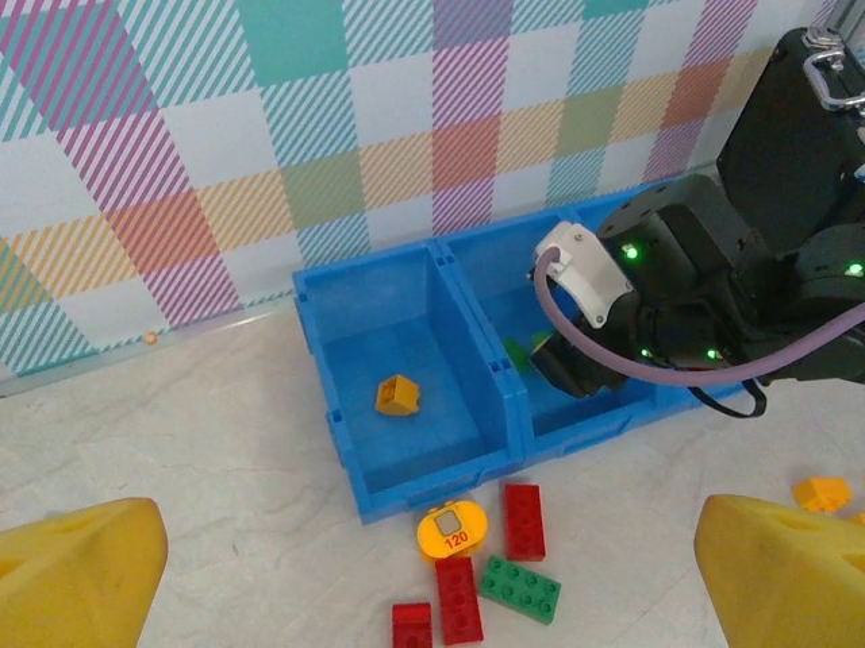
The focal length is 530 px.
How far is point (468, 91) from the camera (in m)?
0.578
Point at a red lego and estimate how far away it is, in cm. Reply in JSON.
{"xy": [454, 574], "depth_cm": 44.7}
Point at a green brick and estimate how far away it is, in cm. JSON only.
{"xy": [508, 583], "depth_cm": 44.5}
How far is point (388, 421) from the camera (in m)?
0.557
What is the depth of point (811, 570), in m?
0.067
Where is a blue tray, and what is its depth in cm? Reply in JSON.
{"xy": [427, 311], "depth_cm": 62.7}
